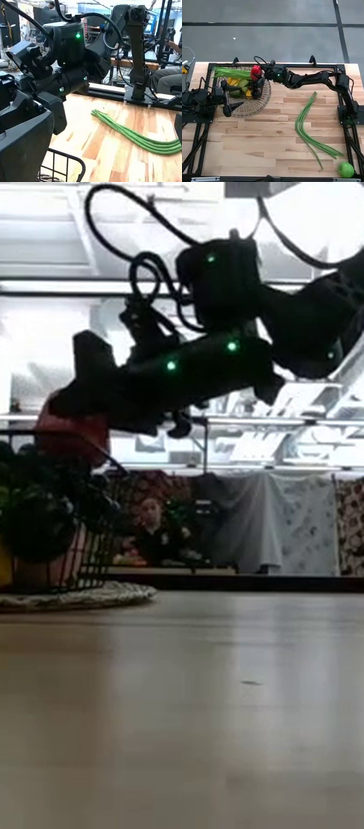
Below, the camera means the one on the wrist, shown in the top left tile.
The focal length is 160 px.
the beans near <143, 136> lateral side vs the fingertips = Right.
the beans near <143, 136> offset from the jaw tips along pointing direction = 32.4 cm.
